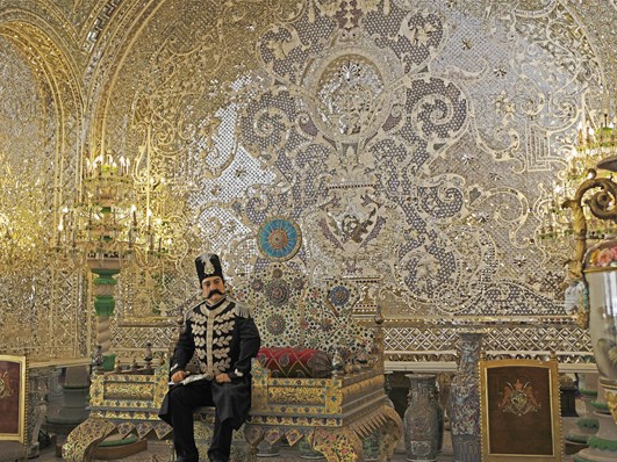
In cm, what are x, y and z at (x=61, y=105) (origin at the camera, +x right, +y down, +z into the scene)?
(-300, -153, 862)

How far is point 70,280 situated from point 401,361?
4025 millimetres

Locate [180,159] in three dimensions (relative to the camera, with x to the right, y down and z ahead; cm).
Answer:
(-163, -91, 908)

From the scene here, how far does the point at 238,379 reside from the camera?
4.53 metres

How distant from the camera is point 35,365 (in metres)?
7.34

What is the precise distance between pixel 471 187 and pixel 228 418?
464 centimetres

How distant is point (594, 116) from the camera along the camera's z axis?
25.2 feet

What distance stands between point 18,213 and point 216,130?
2567mm

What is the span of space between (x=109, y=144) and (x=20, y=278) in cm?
200

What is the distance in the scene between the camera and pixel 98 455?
20.8 ft

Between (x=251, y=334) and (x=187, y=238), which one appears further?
(x=187, y=238)

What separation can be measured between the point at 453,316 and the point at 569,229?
164 centimetres

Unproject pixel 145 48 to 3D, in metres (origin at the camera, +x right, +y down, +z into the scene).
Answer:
(-2.06, -2.32, 9.04)

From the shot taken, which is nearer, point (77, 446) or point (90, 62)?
point (77, 446)

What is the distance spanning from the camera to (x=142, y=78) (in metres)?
9.16

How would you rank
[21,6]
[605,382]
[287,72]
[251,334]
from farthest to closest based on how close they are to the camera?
[287,72]
[21,6]
[251,334]
[605,382]

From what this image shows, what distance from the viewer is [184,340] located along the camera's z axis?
4.98m

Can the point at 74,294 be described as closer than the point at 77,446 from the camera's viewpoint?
No

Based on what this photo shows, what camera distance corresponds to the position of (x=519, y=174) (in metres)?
7.92

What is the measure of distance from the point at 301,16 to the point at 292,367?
5224mm

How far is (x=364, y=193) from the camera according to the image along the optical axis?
831cm

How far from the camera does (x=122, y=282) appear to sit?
29.6 feet

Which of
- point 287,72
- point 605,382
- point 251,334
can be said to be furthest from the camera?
point 287,72
